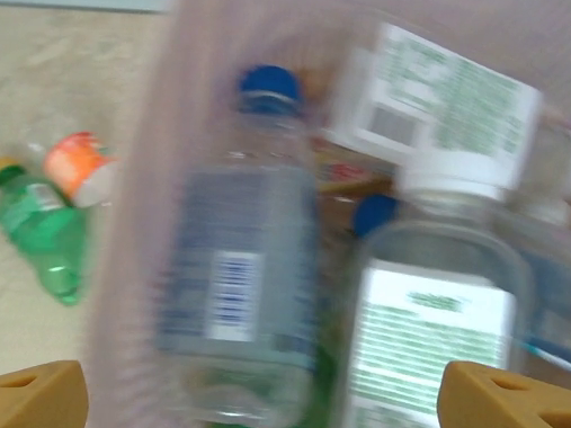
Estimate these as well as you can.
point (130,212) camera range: 13.9 cm
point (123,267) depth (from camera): 13.9 cm
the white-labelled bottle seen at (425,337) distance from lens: 16.5 cm
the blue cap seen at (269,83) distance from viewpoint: 21.3 cm
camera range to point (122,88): 45.9 cm
